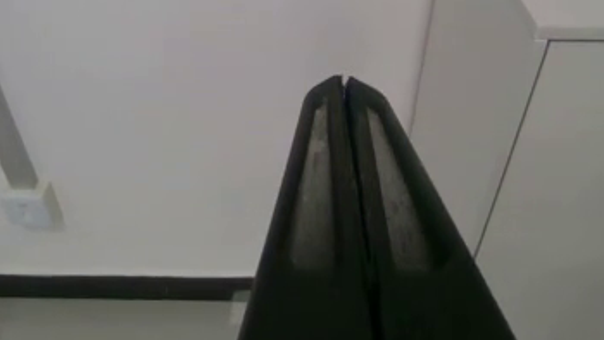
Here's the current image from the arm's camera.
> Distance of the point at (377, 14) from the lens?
It's about 69.8 centimetres away.
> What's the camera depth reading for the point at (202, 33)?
Close to 71.8 centimetres.
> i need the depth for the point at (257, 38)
Around 72.3 centimetres.
